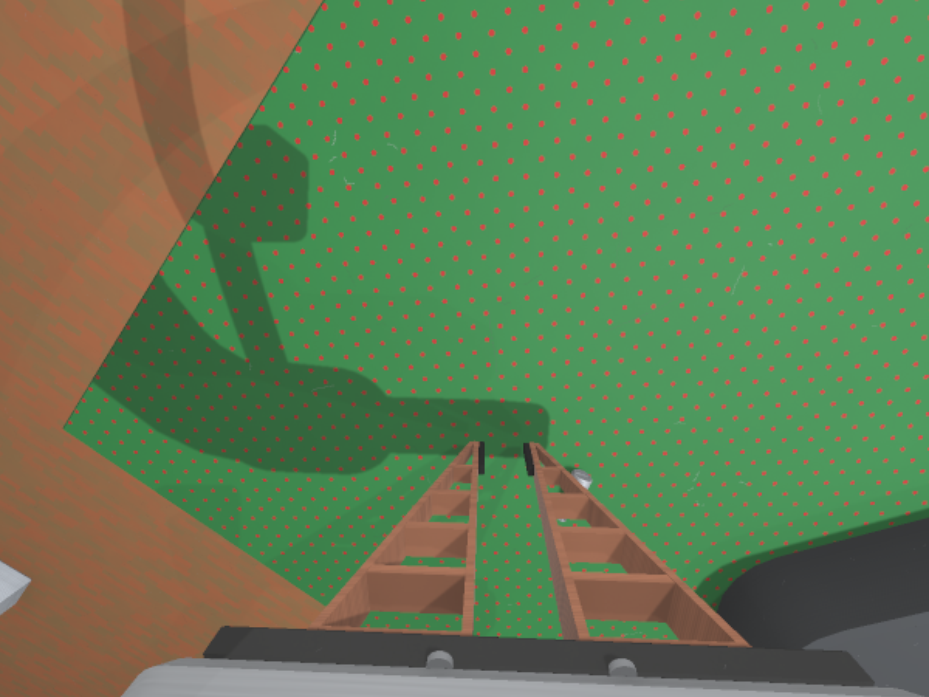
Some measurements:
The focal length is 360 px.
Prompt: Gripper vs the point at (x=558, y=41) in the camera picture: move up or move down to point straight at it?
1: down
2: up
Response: 2

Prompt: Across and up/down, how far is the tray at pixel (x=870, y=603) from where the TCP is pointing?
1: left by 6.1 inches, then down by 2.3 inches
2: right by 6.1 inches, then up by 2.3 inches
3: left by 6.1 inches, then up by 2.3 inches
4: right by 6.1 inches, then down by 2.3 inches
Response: 4

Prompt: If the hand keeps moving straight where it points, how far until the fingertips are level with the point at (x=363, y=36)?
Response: 0.5 inches

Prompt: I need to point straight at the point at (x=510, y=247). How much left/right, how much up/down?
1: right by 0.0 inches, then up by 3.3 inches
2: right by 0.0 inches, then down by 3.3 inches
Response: 1

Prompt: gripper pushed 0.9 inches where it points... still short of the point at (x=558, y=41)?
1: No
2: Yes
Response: 1

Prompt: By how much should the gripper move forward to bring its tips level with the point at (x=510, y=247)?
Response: 0.4 inches

